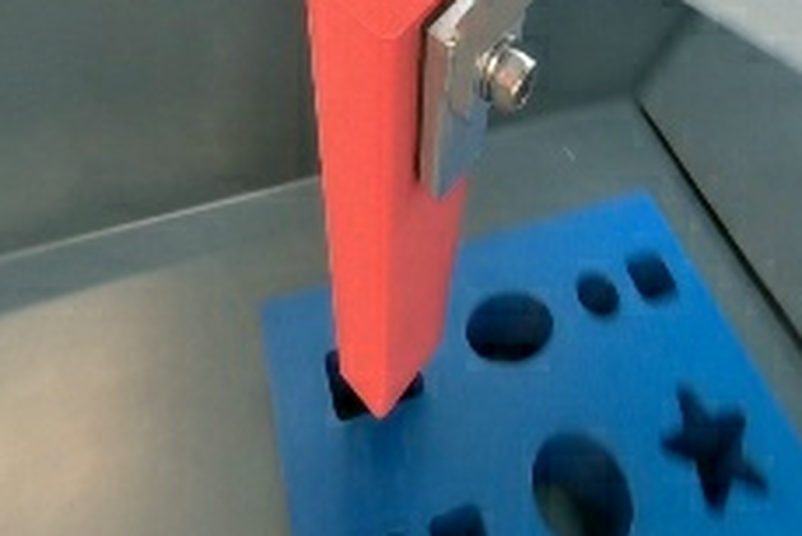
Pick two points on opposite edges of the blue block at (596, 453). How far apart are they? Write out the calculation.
Actual size ≈ 22.8 cm
Edge pixels: (288, 492), (788, 429)
Size in the image = √((788 − 288)² + (492 − 429)²) = 504 px
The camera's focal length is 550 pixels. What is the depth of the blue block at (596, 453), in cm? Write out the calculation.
Distance = focal length × actual size ÷ size in the image = 550 × 22.8 ÷ 504 = 24.9 cm
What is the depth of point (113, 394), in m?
0.30
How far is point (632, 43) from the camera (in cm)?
41.3
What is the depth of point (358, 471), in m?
0.24
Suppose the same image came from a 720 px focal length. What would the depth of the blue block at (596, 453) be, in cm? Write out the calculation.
Distance = focal length × actual size ÷ size in the image = 720 × 22.8 ÷ 504 = 32.6 cm
